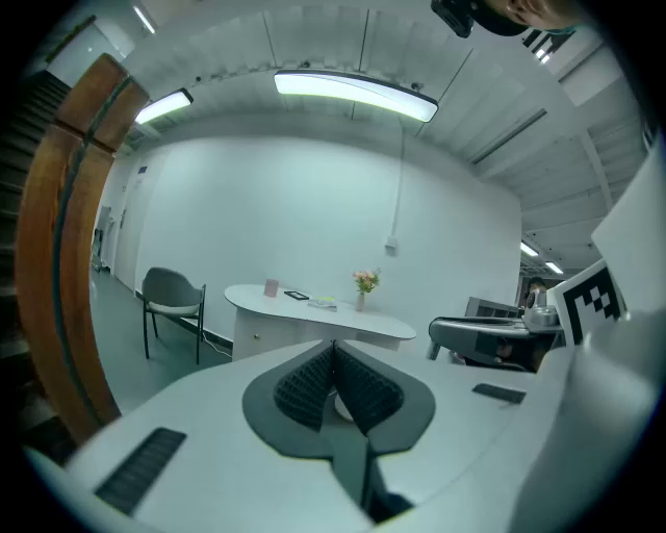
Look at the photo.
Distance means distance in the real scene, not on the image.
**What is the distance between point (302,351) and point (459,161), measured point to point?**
234.6 centimeters

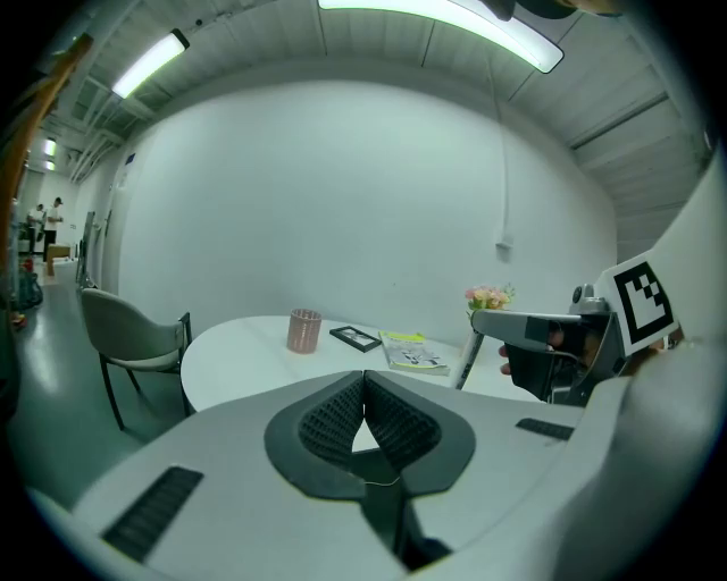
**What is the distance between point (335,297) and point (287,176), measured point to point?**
67.2 centimeters

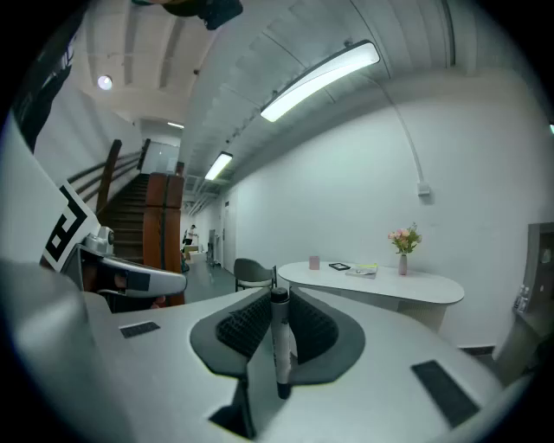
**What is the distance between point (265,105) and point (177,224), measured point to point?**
139.0 centimeters

